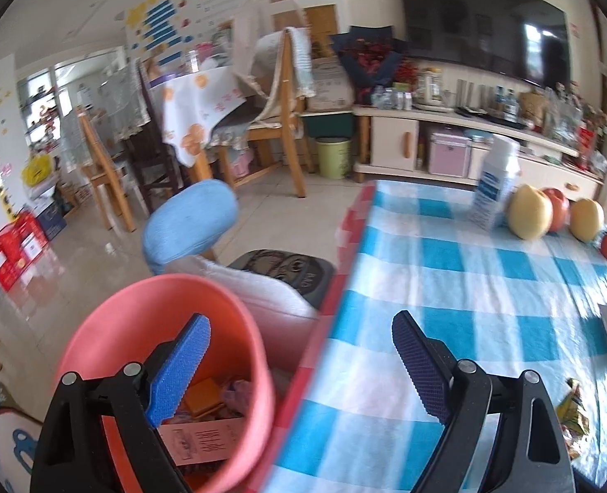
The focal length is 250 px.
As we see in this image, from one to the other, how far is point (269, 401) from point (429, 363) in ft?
0.392

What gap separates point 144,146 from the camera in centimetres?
106.5

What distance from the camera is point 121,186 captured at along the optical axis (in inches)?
48.66

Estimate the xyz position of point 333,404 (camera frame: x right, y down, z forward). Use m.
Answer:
(0.022, 0.116, 0.159)

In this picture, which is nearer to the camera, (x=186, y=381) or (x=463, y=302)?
(x=186, y=381)

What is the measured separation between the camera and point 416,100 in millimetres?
1082

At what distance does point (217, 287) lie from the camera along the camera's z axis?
190 mm

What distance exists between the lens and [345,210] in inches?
48.69

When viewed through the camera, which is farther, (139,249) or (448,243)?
(139,249)

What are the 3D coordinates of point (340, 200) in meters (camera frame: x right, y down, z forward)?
(0.196, -0.241, 1.310)

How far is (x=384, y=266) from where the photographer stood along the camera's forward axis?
0.270 meters

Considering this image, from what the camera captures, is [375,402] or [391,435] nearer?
[391,435]

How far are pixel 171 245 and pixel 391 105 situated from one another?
3.879 ft

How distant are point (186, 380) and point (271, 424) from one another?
112mm

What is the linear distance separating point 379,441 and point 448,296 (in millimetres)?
157

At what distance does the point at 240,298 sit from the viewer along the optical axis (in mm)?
250

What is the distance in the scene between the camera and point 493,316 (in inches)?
7.65

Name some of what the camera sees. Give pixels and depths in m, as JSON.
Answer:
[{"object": "pink bin", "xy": [95, 341], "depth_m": 0.179}]
